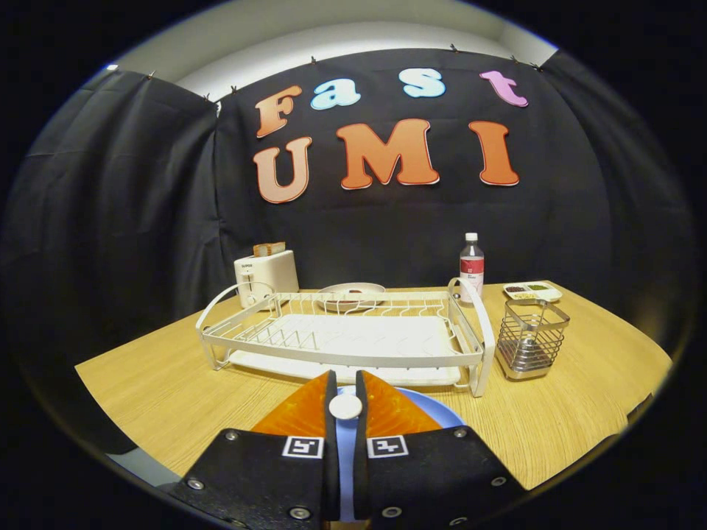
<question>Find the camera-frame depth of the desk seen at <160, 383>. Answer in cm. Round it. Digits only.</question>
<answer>24</answer>
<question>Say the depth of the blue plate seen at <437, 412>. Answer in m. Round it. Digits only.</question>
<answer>0.18</answer>
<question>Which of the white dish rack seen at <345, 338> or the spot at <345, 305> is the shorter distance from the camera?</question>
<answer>white dish rack seen at <345, 338></answer>
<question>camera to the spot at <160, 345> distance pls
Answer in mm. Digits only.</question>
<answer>380</answer>
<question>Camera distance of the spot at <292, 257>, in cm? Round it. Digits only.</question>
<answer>77</answer>
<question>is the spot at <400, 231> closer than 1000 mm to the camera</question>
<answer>Yes</answer>
